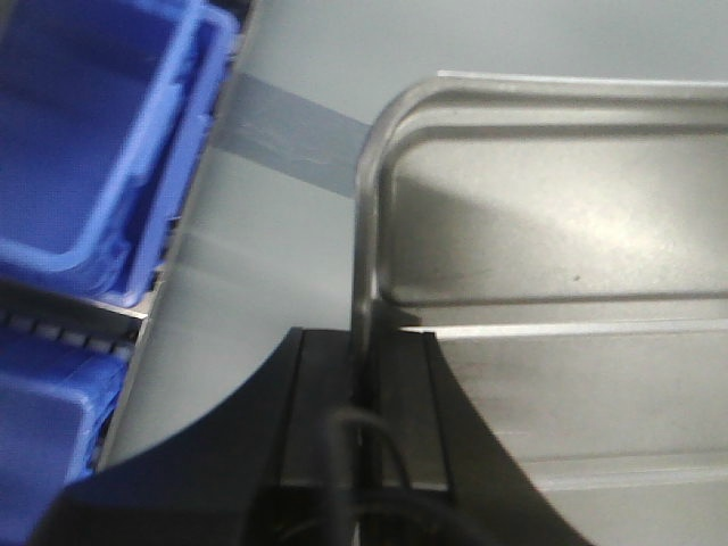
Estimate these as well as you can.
1. Tell me the distance from the viewpoint to the tray at (547, 226).
Approximately 14.8 cm.
2. Could you check if pixel (473, 110) is closer to the camera than 5 cm? (Y/N)
N.
3. Pixel (117, 503) — depth?
Estimated at 5.5 cm.
4. Camera distance of pixel (527, 422)?
16.1 cm.
5. Tell me how far into the scene pixel (710, 151) sits, measured from the camera.
About 13.9 cm from the camera.
6. Estimate how far the tray at (547, 226) lies from pixel (710, 151) in the physical scene.
Just about 4.1 cm.
7. Estimate the camera's range to pixel (521, 215).
Close to 14.5 cm.
